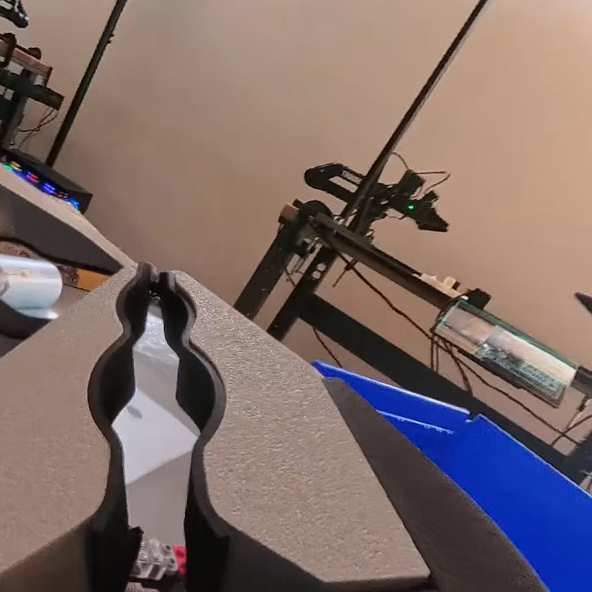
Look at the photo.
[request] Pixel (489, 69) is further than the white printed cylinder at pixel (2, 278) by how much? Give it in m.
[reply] 2.29
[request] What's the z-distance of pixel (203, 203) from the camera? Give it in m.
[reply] 3.01
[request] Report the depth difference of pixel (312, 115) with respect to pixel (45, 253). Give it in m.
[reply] 2.73
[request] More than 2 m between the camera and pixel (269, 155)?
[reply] Yes.
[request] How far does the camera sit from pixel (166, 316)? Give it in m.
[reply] 0.13
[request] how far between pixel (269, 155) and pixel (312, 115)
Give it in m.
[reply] 0.27
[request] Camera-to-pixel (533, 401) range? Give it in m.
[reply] 2.43
